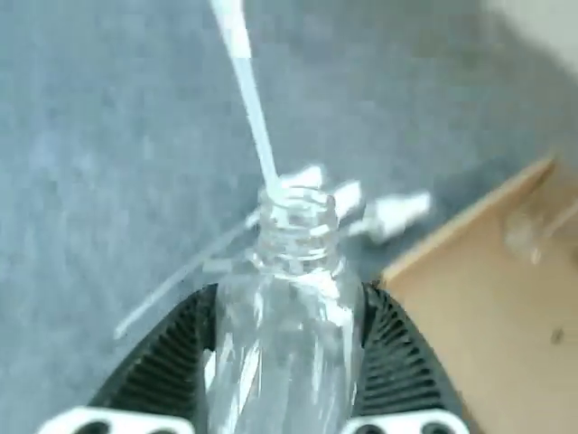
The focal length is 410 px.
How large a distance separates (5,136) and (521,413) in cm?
33.9

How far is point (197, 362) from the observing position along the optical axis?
0.10 metres

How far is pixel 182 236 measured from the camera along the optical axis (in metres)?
0.24

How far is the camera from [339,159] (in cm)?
28.2

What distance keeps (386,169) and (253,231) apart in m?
0.10

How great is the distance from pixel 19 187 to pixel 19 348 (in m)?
0.09

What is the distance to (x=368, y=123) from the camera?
303 mm

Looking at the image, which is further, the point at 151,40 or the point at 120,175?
the point at 151,40

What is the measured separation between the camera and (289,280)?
0.10 m

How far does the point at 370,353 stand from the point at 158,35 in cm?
30.6

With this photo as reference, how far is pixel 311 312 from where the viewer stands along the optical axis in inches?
3.86

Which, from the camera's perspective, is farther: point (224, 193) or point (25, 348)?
point (224, 193)

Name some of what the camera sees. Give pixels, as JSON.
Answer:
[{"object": "clear bottle", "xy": [284, 307]}]

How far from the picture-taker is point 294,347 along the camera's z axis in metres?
0.10

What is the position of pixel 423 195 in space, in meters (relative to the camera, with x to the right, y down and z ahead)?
(0.079, -0.014, 0.261)

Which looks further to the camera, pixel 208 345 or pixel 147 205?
pixel 147 205

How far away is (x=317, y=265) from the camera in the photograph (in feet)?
0.32

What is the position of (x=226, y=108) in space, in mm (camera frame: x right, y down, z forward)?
(-52, -78, 290)
